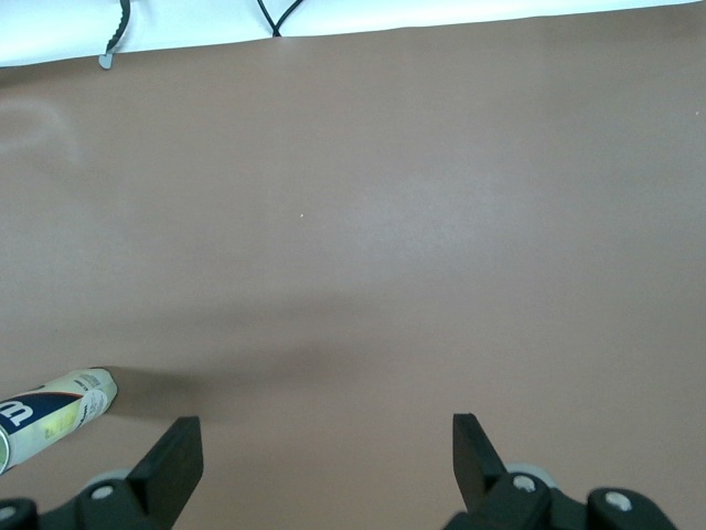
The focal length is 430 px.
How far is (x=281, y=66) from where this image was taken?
24.71 inches

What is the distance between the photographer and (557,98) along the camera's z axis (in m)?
0.621

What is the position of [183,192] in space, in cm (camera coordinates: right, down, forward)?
(-25.7, -11.1, 63.6)

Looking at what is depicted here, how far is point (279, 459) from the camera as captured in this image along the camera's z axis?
64.5 centimetres

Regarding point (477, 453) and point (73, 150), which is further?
point (73, 150)

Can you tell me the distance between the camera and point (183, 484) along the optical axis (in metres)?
0.134

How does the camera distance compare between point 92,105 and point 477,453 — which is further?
point 92,105

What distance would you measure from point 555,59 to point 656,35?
14.9 centimetres

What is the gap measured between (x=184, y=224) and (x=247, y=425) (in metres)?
0.317

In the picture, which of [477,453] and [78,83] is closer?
[477,453]

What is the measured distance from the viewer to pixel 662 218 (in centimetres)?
62.4

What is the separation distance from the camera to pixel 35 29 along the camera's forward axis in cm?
62.6

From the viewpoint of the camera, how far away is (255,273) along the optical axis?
638 millimetres

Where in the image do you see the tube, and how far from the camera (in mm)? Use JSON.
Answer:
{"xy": [56, 407], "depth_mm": 515}

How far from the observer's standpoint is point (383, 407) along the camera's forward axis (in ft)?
2.101

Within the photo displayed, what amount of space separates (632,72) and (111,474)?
3.236 feet

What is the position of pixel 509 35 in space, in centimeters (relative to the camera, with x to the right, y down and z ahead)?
(22.5, -33.8, 62.0)

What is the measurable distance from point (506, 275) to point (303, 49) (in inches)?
17.67
